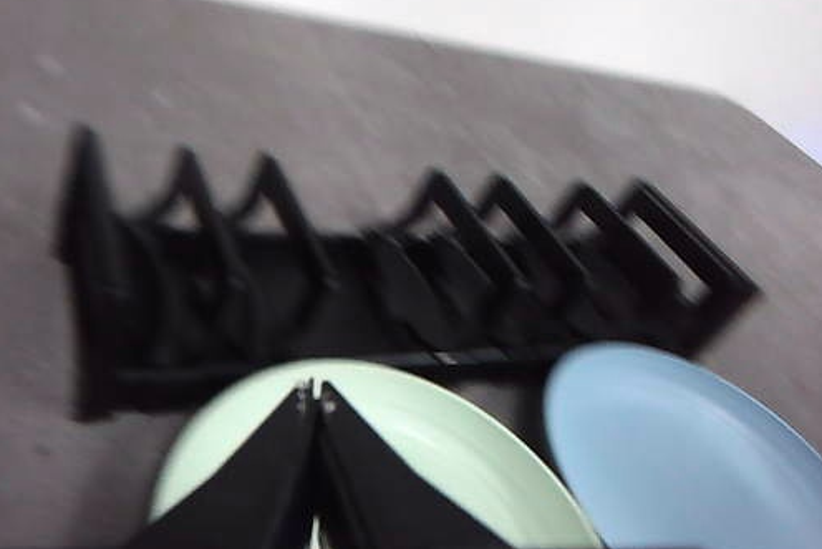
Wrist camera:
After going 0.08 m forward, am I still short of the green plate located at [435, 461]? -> Yes
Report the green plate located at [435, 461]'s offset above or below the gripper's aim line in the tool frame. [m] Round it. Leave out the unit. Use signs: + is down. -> 0.15
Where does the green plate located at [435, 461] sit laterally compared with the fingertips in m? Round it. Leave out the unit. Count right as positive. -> 0.06
